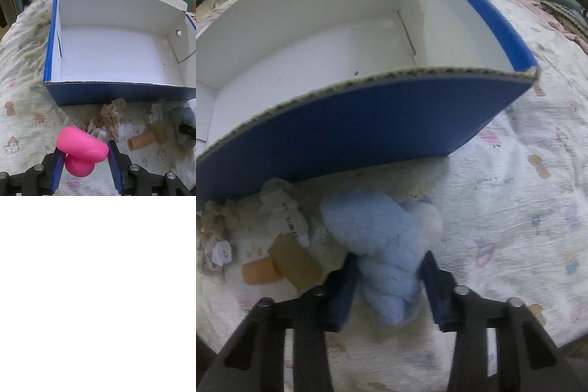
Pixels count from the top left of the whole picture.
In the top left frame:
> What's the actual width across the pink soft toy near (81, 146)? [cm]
3.6 cm
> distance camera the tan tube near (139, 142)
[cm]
20.9 cm
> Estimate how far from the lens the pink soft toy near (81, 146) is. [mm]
89 mm
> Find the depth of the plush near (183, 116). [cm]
20.6 cm
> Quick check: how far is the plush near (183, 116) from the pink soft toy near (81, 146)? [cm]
23.6 cm
